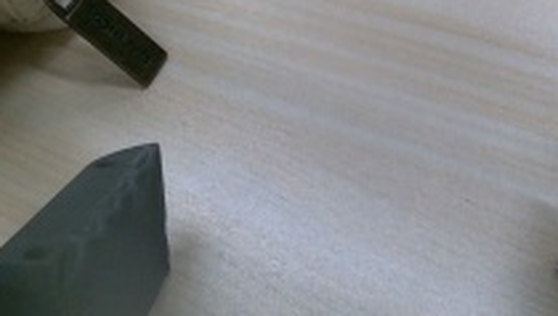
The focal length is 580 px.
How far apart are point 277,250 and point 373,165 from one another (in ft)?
0.086

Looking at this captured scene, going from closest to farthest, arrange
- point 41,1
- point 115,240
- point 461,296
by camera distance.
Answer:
point 115,240 < point 461,296 < point 41,1

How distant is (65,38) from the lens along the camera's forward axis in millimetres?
140

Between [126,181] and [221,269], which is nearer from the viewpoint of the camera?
[126,181]

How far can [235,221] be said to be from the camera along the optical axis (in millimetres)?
115

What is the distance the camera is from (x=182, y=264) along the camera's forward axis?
0.112 metres

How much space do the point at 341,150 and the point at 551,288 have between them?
0.159 feet

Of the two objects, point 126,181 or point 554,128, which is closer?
point 126,181

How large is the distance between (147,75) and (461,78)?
0.070 meters

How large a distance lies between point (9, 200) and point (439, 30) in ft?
0.332

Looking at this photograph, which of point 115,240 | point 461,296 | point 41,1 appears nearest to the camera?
point 115,240

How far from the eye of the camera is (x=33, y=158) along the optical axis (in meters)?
0.126

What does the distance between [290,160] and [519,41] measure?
0.061m

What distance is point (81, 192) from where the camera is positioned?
0.078 m

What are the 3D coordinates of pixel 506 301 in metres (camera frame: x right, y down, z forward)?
(0.042, 0.026, 0.104)

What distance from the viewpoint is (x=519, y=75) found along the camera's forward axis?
12.6 centimetres

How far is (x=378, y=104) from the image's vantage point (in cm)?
12.5

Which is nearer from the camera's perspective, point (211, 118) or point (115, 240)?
point (115, 240)

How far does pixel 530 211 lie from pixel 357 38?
54 millimetres

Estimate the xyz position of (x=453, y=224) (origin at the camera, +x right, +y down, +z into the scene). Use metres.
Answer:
(0.034, 0.013, 0.111)

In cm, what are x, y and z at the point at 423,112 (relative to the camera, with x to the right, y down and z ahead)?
(3.2, -1.0, 12.4)

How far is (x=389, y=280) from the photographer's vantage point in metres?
0.107

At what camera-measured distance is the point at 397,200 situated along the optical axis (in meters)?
0.114
